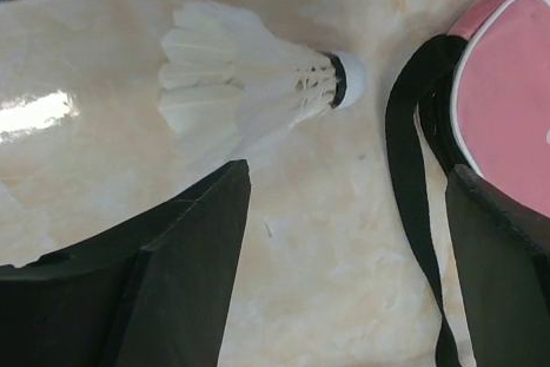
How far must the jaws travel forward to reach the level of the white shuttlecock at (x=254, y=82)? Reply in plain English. 1.7 inches forward.
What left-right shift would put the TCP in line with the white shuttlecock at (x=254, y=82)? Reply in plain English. Should be 1.4 inches to the left.
